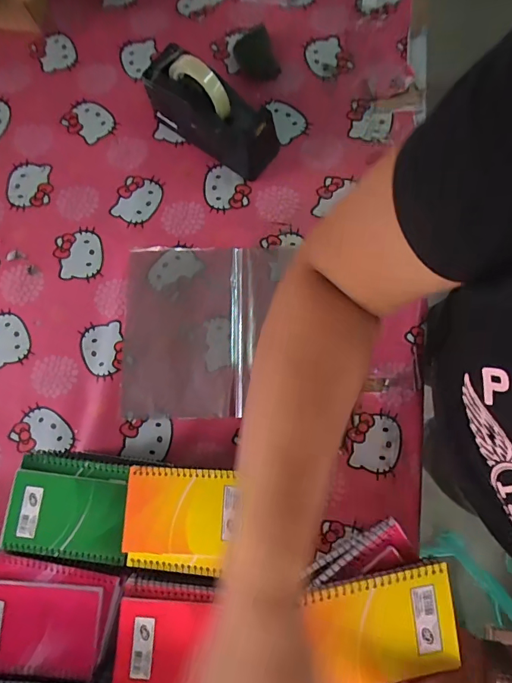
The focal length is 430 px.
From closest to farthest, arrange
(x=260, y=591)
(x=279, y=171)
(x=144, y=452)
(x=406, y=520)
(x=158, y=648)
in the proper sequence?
1. (x=260, y=591)
2. (x=158, y=648)
3. (x=406, y=520)
4. (x=144, y=452)
5. (x=279, y=171)

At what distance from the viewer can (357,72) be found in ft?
2.264

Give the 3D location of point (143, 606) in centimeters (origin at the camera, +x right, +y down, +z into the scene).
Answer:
(-10.7, 25.3, 40.5)

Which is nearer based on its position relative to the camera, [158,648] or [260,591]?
[260,591]

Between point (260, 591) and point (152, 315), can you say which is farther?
point (152, 315)

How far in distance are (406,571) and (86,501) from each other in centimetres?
32.3

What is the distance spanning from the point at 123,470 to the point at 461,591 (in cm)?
127.1

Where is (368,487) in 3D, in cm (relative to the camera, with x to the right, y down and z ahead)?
(15.1, 19.5, 56.2)

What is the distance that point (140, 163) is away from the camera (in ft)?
2.262

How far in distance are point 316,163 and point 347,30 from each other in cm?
25.0

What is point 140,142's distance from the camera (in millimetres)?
700

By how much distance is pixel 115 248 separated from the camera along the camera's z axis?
26.06 inches

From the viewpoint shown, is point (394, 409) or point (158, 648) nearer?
point (158, 648)

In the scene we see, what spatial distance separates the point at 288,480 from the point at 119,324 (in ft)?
1.460

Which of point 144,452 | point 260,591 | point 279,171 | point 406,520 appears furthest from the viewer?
point 279,171

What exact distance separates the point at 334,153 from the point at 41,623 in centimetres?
71.2

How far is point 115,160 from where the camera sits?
2.286ft

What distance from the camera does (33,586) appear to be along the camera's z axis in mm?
435

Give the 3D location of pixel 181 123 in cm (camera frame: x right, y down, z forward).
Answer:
(-11.3, -32.8, 65.3)

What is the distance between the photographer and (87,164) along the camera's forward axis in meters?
0.693

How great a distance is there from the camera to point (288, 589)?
0.247 m

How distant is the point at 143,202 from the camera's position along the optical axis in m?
0.677

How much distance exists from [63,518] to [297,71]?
727mm
